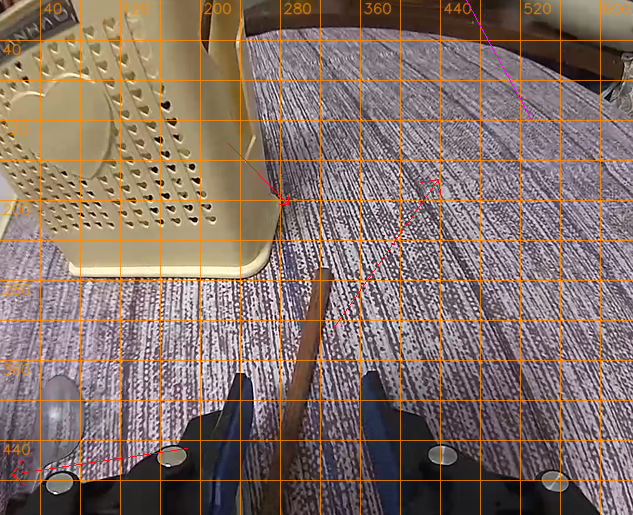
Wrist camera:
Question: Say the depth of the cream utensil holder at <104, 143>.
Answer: 131mm

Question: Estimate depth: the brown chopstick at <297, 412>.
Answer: 137mm

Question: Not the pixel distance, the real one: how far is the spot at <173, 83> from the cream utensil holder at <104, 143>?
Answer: 43mm

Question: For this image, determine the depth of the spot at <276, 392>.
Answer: 145mm

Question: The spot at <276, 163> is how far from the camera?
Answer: 252mm

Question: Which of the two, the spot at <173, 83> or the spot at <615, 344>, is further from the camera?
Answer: The spot at <615, 344>

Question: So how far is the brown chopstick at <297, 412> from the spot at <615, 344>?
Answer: 149mm

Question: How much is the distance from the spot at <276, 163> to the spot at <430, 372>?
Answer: 169mm

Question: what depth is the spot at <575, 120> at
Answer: 272mm

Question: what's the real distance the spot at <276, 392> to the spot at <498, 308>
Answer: 103mm

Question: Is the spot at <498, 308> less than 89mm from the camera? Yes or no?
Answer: No

